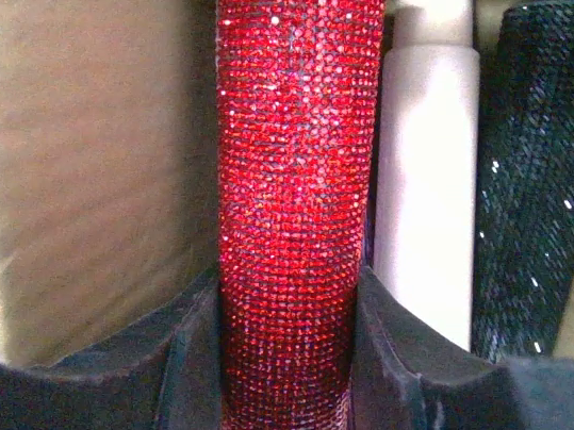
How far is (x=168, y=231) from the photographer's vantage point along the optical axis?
12.4 centimetres

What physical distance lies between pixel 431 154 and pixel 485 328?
0.213 ft

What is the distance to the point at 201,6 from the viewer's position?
118 millimetres

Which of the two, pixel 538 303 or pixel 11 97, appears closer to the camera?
pixel 11 97

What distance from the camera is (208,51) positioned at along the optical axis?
0.416 feet

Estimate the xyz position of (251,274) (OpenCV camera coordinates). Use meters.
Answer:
(-0.008, 0.014, 0.111)

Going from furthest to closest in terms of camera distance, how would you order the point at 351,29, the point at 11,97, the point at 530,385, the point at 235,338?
the point at 235,338 → the point at 351,29 → the point at 11,97 → the point at 530,385

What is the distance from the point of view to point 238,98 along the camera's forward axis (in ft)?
0.337

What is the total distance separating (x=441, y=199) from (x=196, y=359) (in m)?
0.091

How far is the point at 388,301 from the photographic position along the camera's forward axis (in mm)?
106

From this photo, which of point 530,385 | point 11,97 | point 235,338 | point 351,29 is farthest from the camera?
point 235,338

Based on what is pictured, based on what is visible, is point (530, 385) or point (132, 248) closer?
point (530, 385)

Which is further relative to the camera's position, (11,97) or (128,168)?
(128,168)

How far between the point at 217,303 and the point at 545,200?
108 mm

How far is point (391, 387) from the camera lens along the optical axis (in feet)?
0.233

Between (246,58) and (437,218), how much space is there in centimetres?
8.2

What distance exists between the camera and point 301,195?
104mm

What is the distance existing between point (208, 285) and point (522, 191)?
0.104 m

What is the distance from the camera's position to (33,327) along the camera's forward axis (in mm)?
86

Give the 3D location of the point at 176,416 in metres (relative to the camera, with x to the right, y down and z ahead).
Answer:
(-0.020, 0.037, 0.085)

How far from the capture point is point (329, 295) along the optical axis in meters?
0.112

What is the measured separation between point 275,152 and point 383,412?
0.056 meters

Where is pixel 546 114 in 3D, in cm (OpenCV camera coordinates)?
(8.0, -3.1, 13.8)
